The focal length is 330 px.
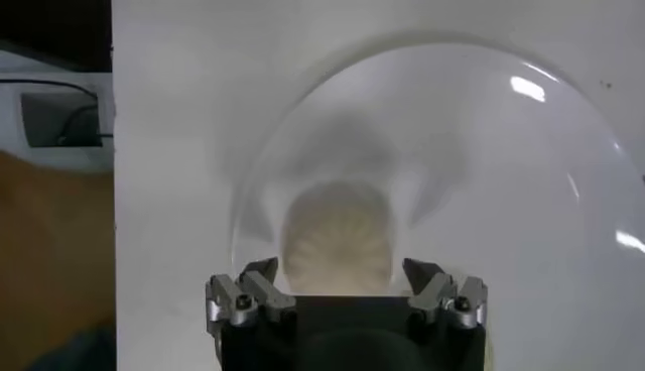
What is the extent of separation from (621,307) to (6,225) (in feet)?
4.46

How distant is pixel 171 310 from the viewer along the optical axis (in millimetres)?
261

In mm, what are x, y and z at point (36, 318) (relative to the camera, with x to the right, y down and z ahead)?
(-850, 384, 962)

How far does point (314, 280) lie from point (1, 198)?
115.5cm

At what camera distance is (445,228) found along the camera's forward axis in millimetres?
265

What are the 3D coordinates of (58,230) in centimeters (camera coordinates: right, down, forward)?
(-78.7, 12.7, 96.2)

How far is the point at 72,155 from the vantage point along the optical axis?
0.76 meters

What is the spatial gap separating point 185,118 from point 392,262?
200mm

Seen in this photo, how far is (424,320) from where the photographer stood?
14.7 cm

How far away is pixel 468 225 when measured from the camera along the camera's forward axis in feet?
0.87

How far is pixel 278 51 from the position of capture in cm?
26.2

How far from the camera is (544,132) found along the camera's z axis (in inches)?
10.01

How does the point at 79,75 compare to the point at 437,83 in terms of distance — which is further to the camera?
the point at 79,75

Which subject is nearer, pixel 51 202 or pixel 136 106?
pixel 136 106

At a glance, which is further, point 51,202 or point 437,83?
point 51,202

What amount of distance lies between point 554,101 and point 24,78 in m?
0.96

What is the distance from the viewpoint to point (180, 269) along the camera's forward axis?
0.26 metres
